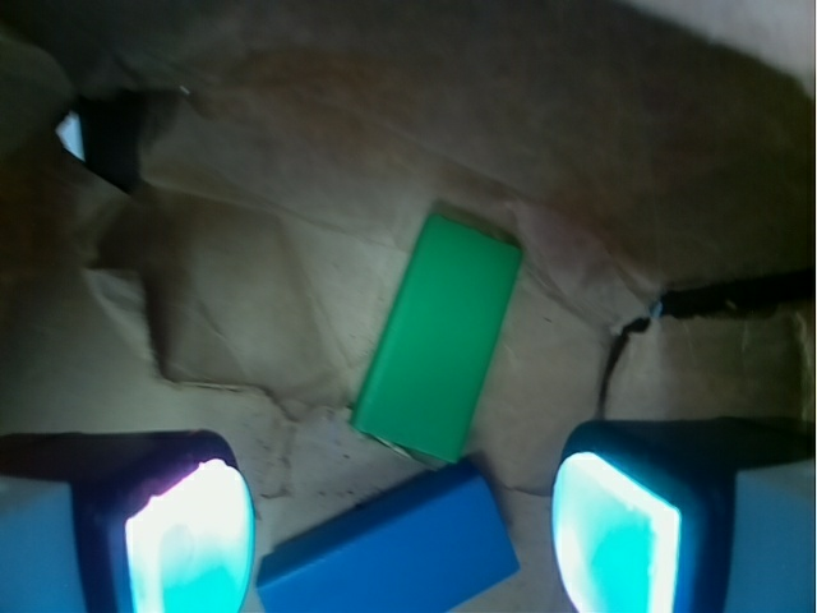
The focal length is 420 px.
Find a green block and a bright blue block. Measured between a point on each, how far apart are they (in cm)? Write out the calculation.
Green block: pixel (439, 339), depth ≈ 11.6 cm
Bright blue block: pixel (389, 549), depth ≈ 10.6 cm
Gap in the image plane ≈ 5.5 cm
Depth gap = 11.6 - 10.6 = 1.0 cm
Straight-line distance = sqrt(gap in the image plane^2 + depth gap^2) = sqrt(5.5^2 + 1.0^2) = 5.6 cm
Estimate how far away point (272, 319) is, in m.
0.12
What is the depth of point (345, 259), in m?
0.13
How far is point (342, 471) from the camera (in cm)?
12.6
